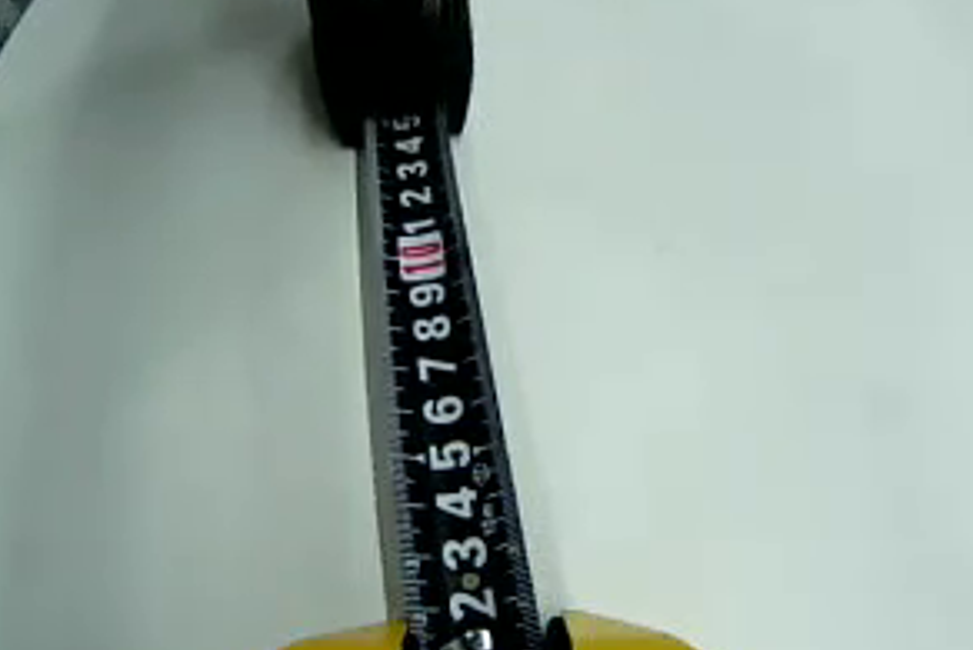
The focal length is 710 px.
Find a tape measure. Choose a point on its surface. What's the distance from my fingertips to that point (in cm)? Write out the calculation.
Where the fingertips would meet: pixel (486, 615), depth ≈ 12.5 cm
Tape measure: pixel (448, 498), depth ≈ 13.2 cm
Forward = object depth - fingertip depth = 13.2 - 12.5 = 0.7 cm
Right of the fingertips ≈ -0.7 cm
Down from the fingertips ≈ -2.2 cm
Straight-line distance = √(forward² + right² + down²) = √(0.7² + (-0.7)² + (-2.2)²) = 2.4 cm
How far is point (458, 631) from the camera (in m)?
0.115
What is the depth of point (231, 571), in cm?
13.2
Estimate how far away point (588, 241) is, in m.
0.180
